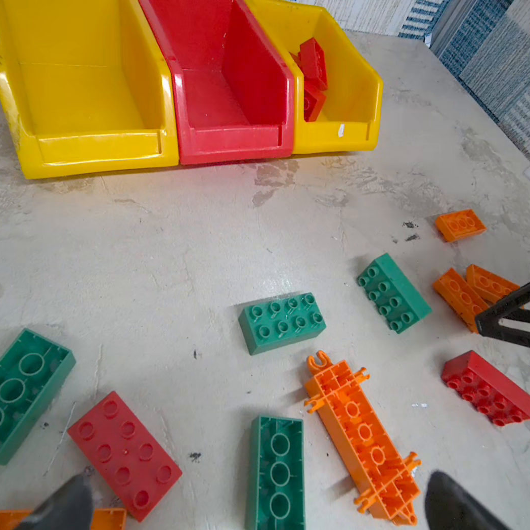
Q1. To make the red brick at x=125, y=455 bump the green brick at x=274, y=476 by a sideways shove, should the shove go rightward or leftward, as the camera sees it?
A1. rightward

Q2. Which would survive longer if the image were gradually cropped from the left: the green brick at x=274, y=476 or the red brick at x=125, y=455?
A2. the green brick

